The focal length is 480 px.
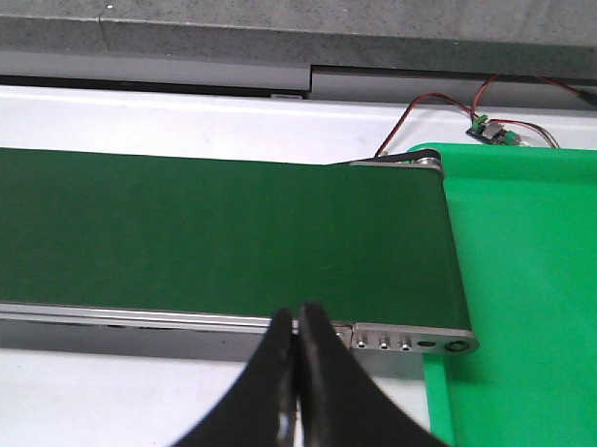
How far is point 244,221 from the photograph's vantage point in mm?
363

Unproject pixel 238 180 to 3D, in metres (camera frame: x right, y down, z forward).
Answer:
(-0.049, -0.035, 0.390)

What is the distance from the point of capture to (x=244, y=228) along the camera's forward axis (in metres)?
0.359

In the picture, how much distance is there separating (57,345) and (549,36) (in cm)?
54.6

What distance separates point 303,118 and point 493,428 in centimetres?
36.2

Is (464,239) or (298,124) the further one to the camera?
(298,124)

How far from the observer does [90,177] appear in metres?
0.387

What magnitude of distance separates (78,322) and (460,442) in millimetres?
268

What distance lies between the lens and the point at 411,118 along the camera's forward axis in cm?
55.5

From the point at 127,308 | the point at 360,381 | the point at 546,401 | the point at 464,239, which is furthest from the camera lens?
the point at 464,239

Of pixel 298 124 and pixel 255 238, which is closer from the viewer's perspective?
pixel 255 238

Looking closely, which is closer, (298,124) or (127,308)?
(127,308)

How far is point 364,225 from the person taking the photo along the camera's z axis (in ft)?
1.193

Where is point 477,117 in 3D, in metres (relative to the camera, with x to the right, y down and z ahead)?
(0.205, -0.122, 0.550)

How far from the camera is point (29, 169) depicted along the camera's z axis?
0.390 meters

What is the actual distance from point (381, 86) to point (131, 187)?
1.057 feet

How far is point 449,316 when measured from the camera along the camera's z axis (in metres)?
0.315

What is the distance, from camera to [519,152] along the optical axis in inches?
18.71

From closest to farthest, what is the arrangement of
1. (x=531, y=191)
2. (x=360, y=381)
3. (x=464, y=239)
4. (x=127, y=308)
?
(x=360, y=381) → (x=127, y=308) → (x=464, y=239) → (x=531, y=191)

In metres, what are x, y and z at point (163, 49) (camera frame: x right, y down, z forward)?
(-0.148, -0.190, 0.518)

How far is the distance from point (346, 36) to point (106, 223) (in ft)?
1.012

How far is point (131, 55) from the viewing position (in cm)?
53.2

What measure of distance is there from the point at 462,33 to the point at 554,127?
0.518 ft
